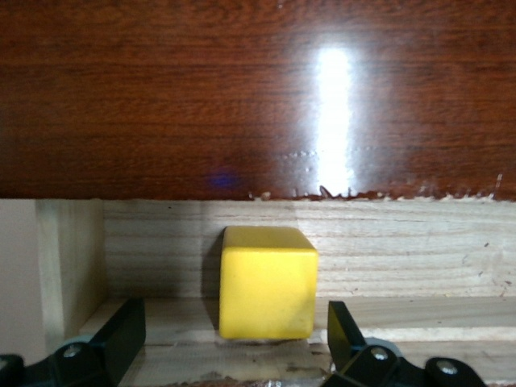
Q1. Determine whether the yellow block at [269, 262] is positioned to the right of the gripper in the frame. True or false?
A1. true

